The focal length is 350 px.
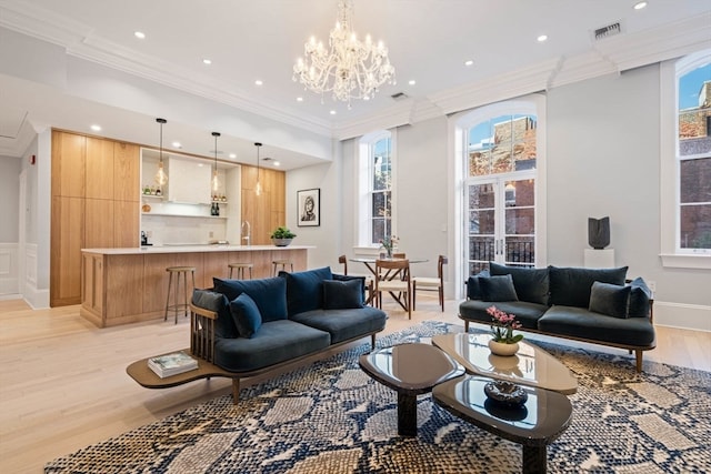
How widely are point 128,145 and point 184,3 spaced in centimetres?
367

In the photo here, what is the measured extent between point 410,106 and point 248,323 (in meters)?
5.50

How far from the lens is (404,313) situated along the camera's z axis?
5.25 metres

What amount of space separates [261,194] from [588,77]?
6.91 metres

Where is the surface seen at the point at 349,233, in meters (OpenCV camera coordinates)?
(-0.14, -0.08, 8.12)

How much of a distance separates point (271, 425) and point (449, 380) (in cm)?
114

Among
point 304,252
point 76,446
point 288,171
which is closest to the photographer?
point 76,446

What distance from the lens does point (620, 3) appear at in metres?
3.85

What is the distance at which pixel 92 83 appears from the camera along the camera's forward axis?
182 inches

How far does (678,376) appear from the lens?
287 cm

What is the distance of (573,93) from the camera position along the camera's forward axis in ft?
17.0

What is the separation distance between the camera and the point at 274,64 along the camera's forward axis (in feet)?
17.2

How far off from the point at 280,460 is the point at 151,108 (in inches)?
206

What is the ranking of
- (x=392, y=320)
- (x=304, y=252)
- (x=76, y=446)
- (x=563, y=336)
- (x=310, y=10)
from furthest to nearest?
(x=304, y=252) → (x=392, y=320) → (x=310, y=10) → (x=563, y=336) → (x=76, y=446)

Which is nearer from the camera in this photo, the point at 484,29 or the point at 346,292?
the point at 346,292

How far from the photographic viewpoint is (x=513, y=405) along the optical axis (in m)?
1.73

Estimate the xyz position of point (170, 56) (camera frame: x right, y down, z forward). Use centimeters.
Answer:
(-262, -257, 493)

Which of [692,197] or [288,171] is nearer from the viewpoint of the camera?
[692,197]

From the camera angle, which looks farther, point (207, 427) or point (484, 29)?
point (484, 29)

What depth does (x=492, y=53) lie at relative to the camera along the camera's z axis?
16.4 ft

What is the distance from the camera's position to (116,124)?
216 inches

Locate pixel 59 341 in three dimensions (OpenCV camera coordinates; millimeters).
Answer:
(-3306, 1166, 3879)

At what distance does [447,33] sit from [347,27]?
1574mm
